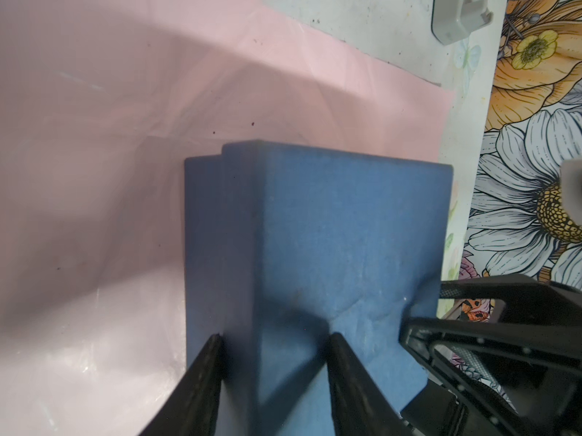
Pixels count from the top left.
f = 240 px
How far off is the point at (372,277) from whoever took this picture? 11.0 centimeters.
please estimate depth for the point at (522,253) 52.6 centimeters.
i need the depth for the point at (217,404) 8.6 centimeters.
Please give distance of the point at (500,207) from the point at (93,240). 68.7 centimeters.
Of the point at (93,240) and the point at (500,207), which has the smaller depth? The point at (93,240).
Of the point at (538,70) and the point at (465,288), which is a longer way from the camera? The point at (538,70).
